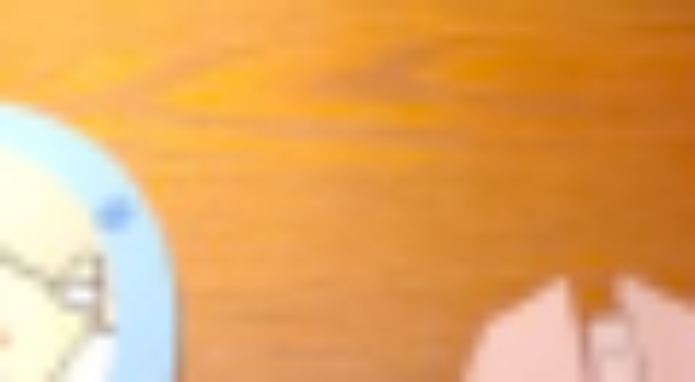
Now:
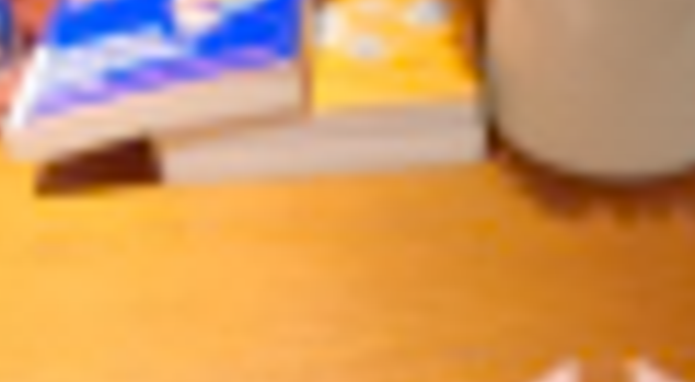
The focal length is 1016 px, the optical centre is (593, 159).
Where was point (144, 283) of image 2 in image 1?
out of view
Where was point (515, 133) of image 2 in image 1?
out of view
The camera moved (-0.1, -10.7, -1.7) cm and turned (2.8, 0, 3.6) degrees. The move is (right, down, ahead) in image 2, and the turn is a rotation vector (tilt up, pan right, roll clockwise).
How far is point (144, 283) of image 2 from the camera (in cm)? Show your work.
In image 1: out of view, so can't triangulate
Depth ≈ 39.5 cm
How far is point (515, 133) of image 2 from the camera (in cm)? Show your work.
In image 1: out of view, so can't triangulate
Depth ≈ 44.9 cm
